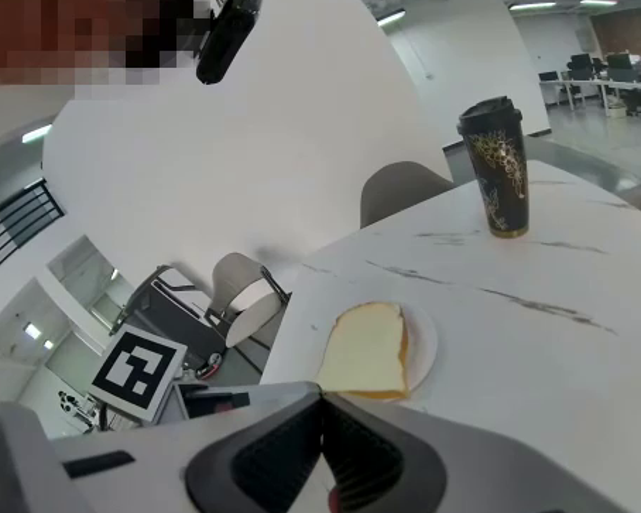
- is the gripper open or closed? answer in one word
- closed
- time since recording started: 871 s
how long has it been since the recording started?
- 871 s
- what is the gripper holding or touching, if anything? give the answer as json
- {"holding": null, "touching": null}
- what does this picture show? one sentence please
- a gripper's view of a white marble-patterned table with a slice of bread on a white plate and a dark lidded cup, in an office-like room with chairs and desks in the background.
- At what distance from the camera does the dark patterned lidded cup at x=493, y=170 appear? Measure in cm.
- 23.7 cm
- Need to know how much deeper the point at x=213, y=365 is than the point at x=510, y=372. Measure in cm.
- 166.4 cm
